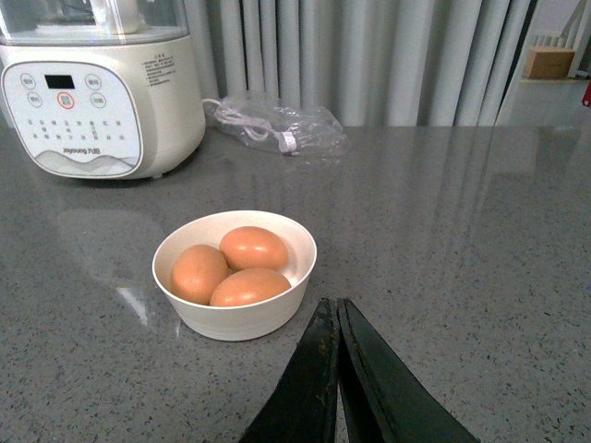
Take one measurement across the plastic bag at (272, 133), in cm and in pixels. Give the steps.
Real span ~ 7.1 cm
Edge pixels: (269, 150), (279, 106)
Apparent span = sqrt((279 - 269)**2 + (150 - 106)**2) = 45 px
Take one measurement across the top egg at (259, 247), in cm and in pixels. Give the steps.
Real span ~ 5.2 cm
Edge pixels: (220, 249), (286, 247)
Apparent span = sqrt((286 - 220)**2 + (249 - 247)**2) = 66 px
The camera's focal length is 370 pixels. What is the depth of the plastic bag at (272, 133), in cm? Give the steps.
Distance from the camera = focal length * real span / apparent span = 370 * 7.1 / 45 = 58.4 cm
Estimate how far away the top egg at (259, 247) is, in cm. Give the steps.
Distance from the camera = focal length * real span / apparent span = 370 * 5.2 / 66 = 29.2 cm
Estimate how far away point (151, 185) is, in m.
0.474
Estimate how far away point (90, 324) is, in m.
0.270
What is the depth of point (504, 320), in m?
0.269
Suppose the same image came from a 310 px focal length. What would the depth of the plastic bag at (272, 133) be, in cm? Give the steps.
Distance from the camera = focal length * real span / apparent span = 310 * 7.1 / 45 = 48.9 cm
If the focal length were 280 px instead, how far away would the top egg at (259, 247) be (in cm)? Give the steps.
Distance from the camera = focal length * real span / apparent span = 280 * 5.2 / 66 = 22.1 cm
